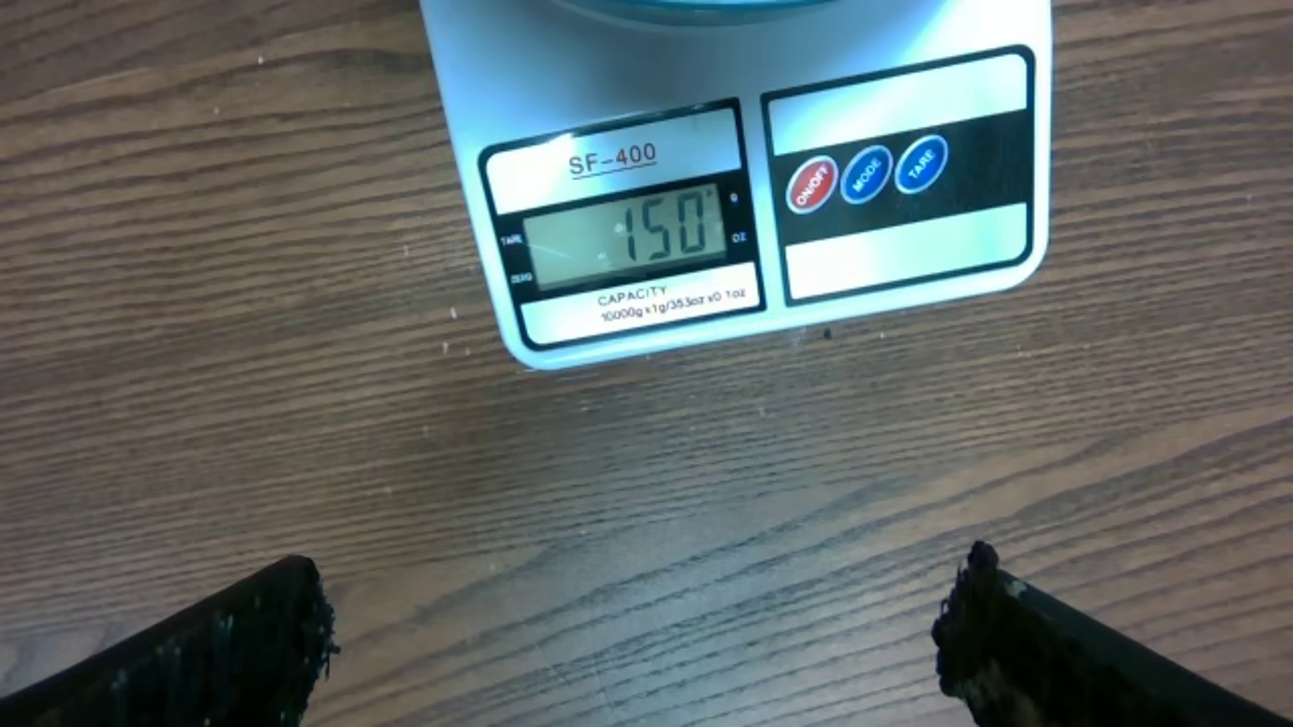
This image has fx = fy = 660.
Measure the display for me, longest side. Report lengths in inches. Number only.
2.0
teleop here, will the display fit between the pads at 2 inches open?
yes
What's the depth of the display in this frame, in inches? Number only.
6.9
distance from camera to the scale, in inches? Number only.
6.7
